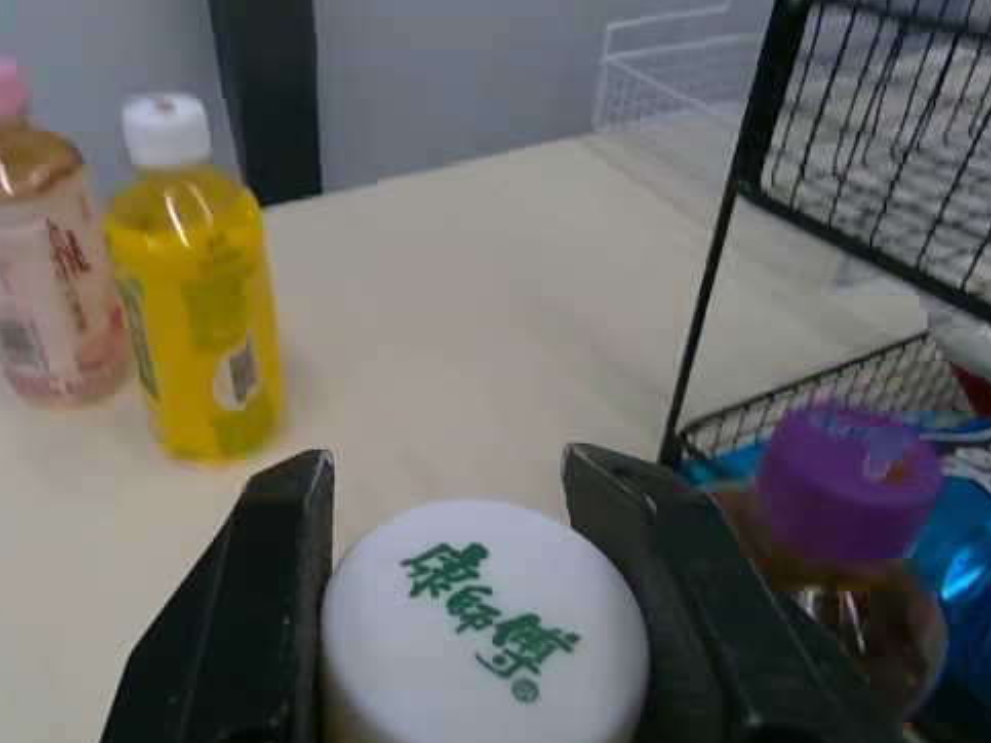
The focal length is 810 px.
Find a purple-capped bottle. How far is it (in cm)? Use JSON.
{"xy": [840, 497], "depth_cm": 14.4}
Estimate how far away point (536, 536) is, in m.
0.082
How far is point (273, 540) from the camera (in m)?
0.074
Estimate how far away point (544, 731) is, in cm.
6.7
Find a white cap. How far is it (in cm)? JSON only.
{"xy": [485, 635], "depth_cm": 7.3}
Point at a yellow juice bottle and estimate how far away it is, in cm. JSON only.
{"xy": [183, 230], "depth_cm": 29.5}
